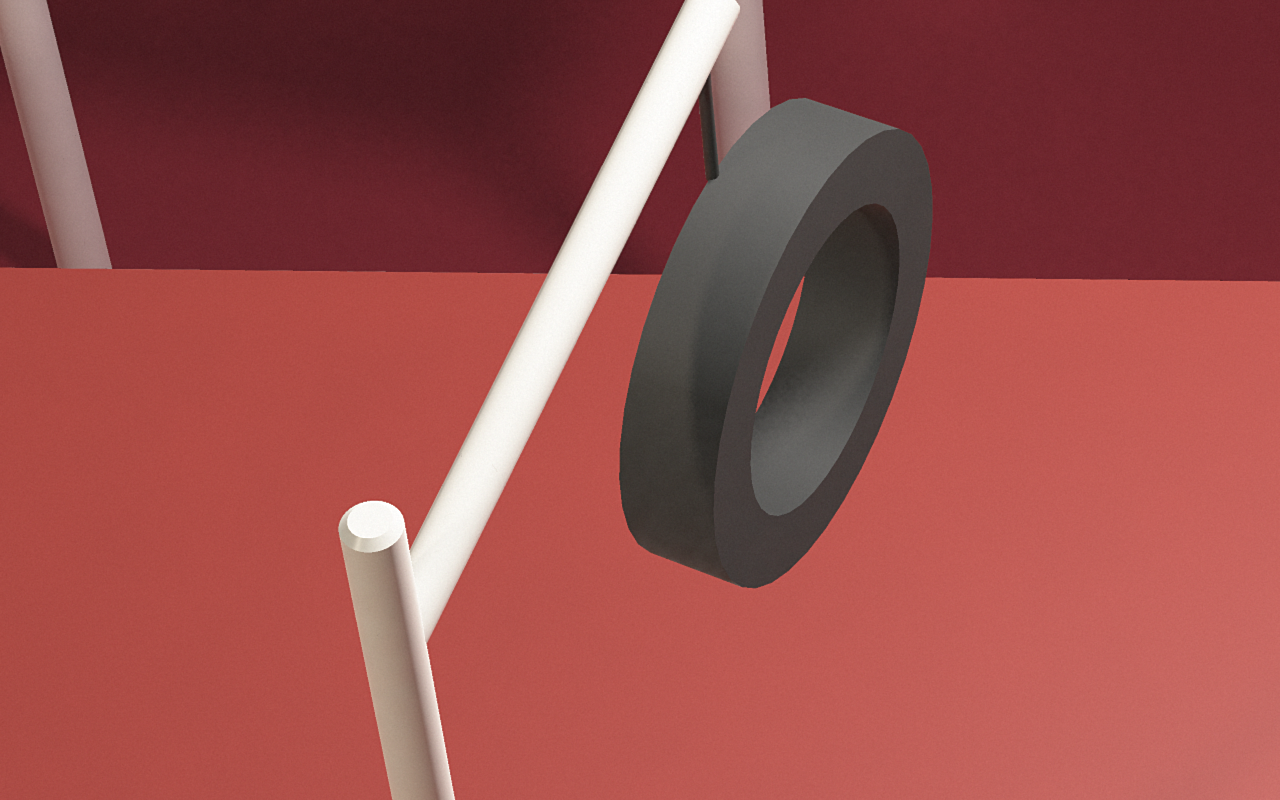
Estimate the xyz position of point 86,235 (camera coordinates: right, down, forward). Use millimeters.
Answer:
(-293, -87, 2329)

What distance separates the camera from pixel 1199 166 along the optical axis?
2377 millimetres

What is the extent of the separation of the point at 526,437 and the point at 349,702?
349mm

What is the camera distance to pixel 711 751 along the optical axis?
48.42 inches

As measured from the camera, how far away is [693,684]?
1.245 meters

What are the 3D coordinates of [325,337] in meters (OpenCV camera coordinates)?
(-0.096, -0.019, 1.342)

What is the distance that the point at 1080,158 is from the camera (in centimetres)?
238.7

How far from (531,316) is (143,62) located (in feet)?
5.244

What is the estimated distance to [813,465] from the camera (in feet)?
3.424

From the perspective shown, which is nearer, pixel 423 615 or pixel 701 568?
pixel 423 615

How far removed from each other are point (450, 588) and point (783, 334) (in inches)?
17.15

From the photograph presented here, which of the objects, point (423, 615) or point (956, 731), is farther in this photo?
point (956, 731)

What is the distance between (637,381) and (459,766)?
285 millimetres

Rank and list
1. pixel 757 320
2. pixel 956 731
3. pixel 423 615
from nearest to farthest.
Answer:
pixel 423 615 < pixel 757 320 < pixel 956 731

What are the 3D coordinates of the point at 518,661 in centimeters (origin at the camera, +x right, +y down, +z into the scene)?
(-3.5, 7.5, 125.5)

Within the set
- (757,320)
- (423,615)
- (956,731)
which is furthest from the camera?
(956,731)

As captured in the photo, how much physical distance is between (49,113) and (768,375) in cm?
100.8

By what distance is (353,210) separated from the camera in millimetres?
2402

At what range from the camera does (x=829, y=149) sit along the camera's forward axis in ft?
3.228

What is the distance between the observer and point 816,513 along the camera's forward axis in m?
1.044

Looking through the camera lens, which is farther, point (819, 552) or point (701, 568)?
point (819, 552)

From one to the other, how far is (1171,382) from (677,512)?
353 millimetres

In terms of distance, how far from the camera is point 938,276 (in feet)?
7.673
